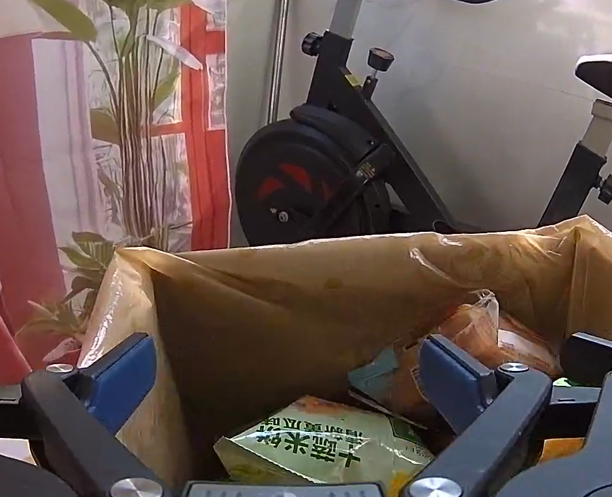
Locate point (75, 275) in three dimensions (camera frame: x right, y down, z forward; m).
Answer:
(-0.385, 0.049, 0.786)

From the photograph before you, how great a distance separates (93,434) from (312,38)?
3.590 feet

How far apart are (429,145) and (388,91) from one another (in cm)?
18.2

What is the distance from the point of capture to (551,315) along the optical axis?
1.044ft

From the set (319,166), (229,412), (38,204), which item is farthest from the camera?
(319,166)

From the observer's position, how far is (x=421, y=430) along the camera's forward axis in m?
0.262

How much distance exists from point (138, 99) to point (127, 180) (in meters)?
0.140

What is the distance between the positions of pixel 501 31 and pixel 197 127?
72.4 centimetres

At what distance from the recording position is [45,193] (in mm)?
692

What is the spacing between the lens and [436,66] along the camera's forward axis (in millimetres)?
1179

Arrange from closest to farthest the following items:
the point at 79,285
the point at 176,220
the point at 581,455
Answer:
the point at 581,455, the point at 79,285, the point at 176,220

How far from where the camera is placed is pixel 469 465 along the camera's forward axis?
0.223 ft

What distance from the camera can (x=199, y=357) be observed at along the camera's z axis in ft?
0.946

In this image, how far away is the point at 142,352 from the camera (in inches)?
5.11

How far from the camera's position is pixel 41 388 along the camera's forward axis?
0.086 meters

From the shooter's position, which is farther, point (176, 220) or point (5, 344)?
point (176, 220)

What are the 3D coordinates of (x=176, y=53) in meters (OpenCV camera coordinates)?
(-0.221, -0.332, 0.799)

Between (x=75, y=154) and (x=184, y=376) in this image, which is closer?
(x=184, y=376)

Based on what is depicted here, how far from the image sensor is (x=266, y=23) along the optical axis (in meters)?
1.365

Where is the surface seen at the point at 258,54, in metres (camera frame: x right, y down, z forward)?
(-0.136, -0.559, 1.381)

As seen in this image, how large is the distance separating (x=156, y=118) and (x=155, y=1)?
0.201 metres

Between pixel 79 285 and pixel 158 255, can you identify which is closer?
pixel 158 255

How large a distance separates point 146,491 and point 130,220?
0.843m
